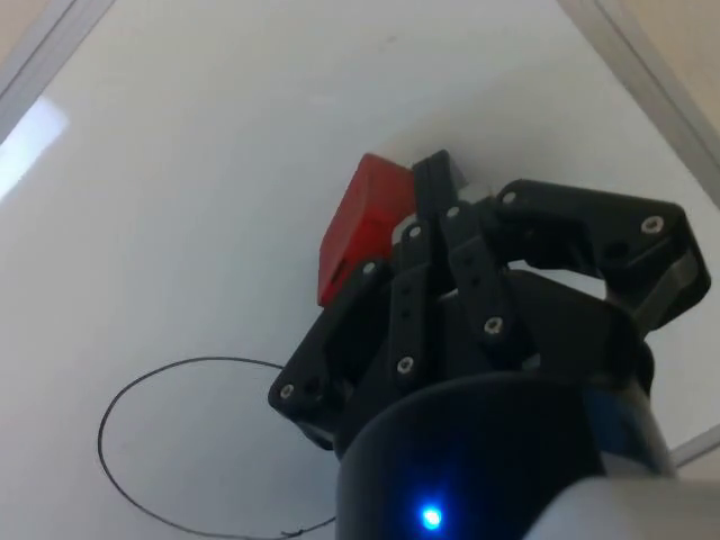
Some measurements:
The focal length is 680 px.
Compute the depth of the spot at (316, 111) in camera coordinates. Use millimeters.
277 mm
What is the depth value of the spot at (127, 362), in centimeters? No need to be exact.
35 cm
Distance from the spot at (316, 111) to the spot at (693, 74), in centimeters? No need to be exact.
15 cm
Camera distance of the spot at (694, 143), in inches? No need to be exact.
11 in
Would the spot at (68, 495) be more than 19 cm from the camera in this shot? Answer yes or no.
yes
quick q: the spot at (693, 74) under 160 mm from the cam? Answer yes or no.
no
